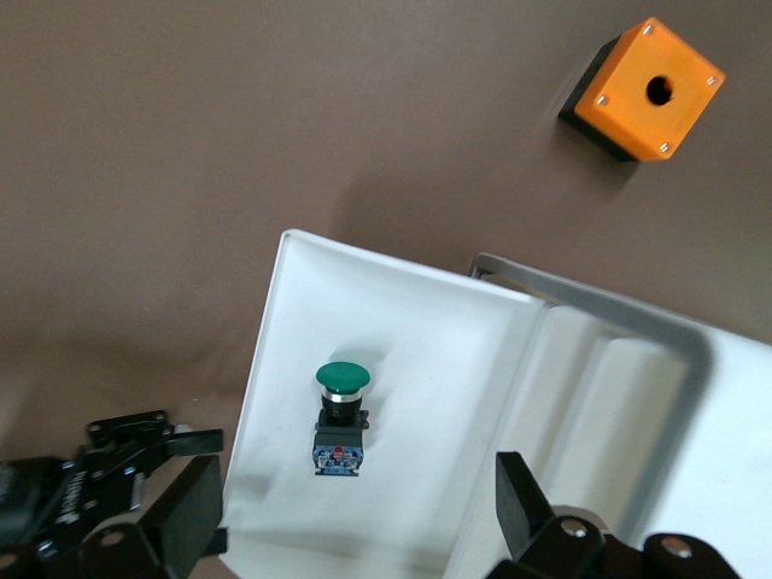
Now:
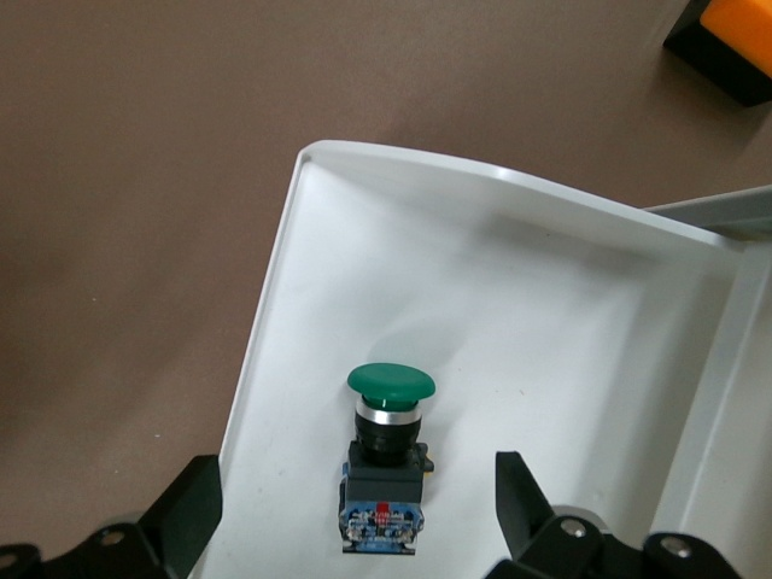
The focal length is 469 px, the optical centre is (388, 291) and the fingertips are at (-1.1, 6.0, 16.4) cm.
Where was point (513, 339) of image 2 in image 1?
[424, 346]
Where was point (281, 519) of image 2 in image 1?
[279, 455]
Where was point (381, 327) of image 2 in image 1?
[339, 340]
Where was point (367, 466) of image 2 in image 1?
[328, 425]
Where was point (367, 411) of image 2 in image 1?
[328, 394]
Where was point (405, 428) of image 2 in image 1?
[351, 404]
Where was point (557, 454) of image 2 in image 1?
[453, 416]
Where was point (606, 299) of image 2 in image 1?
[484, 320]
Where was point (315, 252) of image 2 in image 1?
[295, 293]
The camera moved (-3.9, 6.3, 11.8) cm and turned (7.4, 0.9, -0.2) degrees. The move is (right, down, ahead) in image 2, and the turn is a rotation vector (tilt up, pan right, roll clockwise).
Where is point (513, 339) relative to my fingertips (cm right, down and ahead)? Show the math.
In image 1: (424, 346)
Lens distortion: small
Corrected for the turn = (424, 346) rotated by (-7.4, -0.9, 0.2) degrees = (417, 409)
Parallax in x = 417 - 513 = -96 px
Pixels from centre = 417 - 388 = 29 px
Depth = (focal length * move right - pixels from centre * move ahead) / parallax = (469 * (-3.9) - 29 * 11.8) / (-96) = (-1829.1 - 342.2) / (-96) = -2171.3 / (-96) = 22.6 cm
Right of the camera = (x - centre x) * depth / focal length = (513 - 388) * 22.6 / 469 = 6.0 cm
Down from the camera = (y - centre y) * depth / focal length = (339 - 291) * 22.6 / 469 = 2.3 cm
From the fingertips = (right, down, depth) - fingertips = (6.0, 2.3, 22.6) - (-1.1, 6.0, 16.4) = (7.1, -3.7, 6.2) cm
Between the fingers? no
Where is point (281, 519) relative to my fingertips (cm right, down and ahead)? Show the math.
In image 1: (279, 455)
Lens distortion: small
Corrected for the turn = (279, 455) rotated by (-7.4, -0.9, 0.2) degrees = (264, 527)
Parallax in x = 264 - 281 = -17 px
Pixels from centre = 264 - 388 = -124 px
Depth = (focal length * move right - pixels from centre * move ahead) / parallax = (469 * (-3.9) - (-124) * 11.8) / (-17) = (-1829.1 - (-1463.2)) / (-17) = -365.9 / (-17) = 21.5 cm
Right of the camera = (x - centre x) * depth / focal length = (281 - 388) * 21.5 / 469 = -4.9 cm
Down from the camera = (y - centre y) * depth / focal length = (519 - 291) * 21.5 / 469 = 10.5 cm
From the fingertips = (right, down, depth) - fingertips = (-4.9, 10.5, 21.5) - (-1.1, 6.0, 16.4) = (-3.8, 4.5, 5.1) cm
Between the fingers? no
